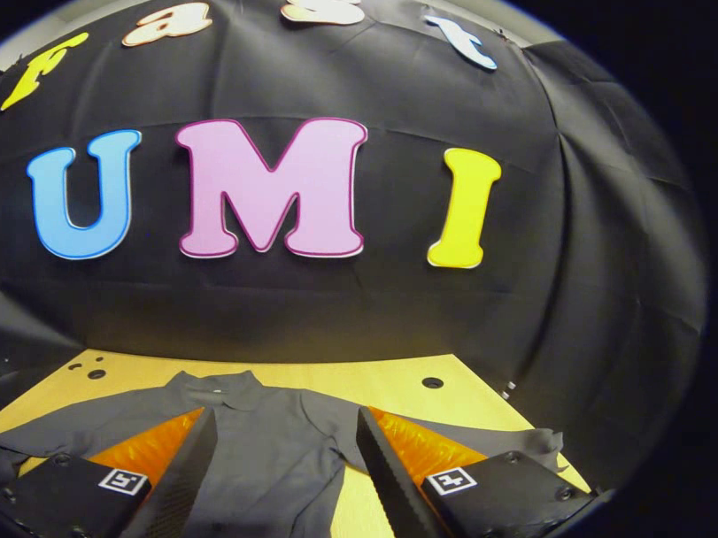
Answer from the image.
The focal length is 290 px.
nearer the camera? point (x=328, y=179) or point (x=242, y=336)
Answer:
Point (x=328, y=179), by the look of it.
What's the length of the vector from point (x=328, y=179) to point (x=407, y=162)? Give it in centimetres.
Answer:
About 17.2cm.
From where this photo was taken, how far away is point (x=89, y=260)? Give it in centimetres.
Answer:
Roughly 40.7cm.
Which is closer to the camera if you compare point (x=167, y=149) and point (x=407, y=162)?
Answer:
Point (x=167, y=149), by the look of it.
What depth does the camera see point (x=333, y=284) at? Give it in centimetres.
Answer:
59.3cm.
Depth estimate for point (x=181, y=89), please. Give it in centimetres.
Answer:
Depth: 35.9cm.
